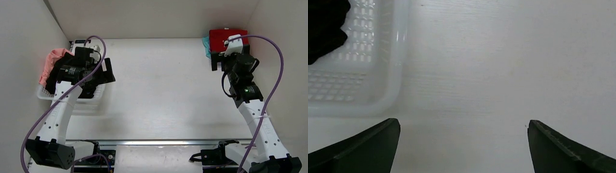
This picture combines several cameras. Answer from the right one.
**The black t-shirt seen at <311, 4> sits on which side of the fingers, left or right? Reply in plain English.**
Should be left.

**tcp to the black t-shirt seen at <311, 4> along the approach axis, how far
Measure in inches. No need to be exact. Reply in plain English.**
Around 7 inches to go.

